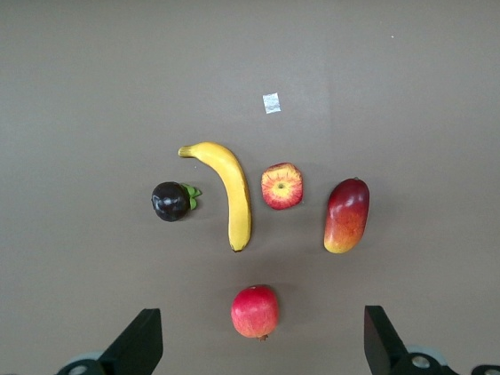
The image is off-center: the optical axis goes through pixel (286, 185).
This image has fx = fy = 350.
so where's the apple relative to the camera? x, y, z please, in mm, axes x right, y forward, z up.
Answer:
(-7, 506, -3)
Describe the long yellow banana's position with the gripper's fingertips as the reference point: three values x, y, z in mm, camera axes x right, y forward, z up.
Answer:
(-71, 367, 54)
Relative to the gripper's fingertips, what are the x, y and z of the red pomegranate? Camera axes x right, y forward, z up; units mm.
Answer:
(-37, 366, -134)
